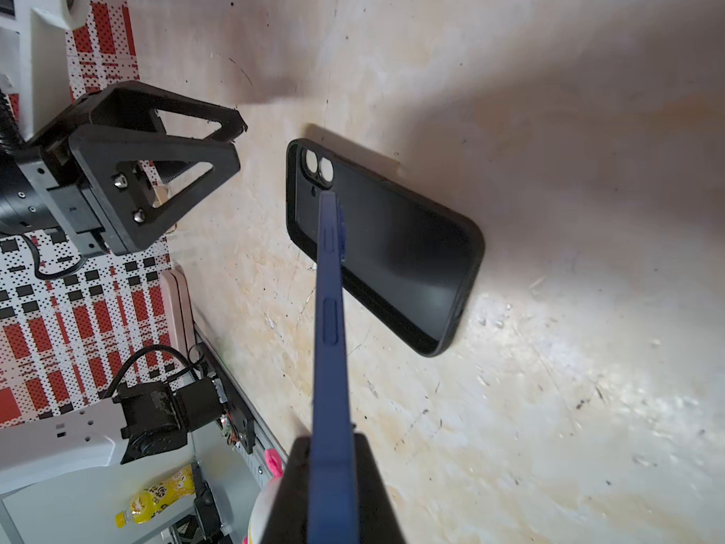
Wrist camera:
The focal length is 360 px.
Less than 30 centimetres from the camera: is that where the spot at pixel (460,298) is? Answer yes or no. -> Yes
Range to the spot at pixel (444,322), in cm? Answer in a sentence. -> In this image, the depth of the spot at pixel (444,322) is roughly 18 centimetres.
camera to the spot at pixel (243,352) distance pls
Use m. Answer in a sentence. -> From the lens, the spot at pixel (243,352) is about 0.45 metres away.
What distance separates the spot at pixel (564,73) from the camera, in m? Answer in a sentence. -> From where the picture was taken, the spot at pixel (564,73) is about 0.12 metres away.
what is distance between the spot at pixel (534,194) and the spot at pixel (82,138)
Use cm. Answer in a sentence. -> The estimated distance from the spot at pixel (82,138) to the spot at pixel (534,194) is 21 centimetres.
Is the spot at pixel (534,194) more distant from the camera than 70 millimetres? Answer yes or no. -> Yes
